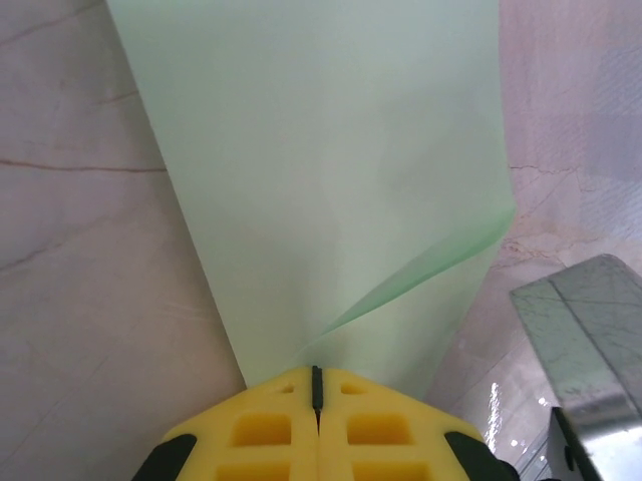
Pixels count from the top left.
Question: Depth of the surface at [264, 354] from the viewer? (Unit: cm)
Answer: 8.3 cm.

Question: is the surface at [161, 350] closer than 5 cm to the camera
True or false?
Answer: False.

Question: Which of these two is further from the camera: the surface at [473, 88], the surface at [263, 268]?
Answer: The surface at [473, 88].

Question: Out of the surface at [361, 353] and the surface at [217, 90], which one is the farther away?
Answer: The surface at [361, 353].

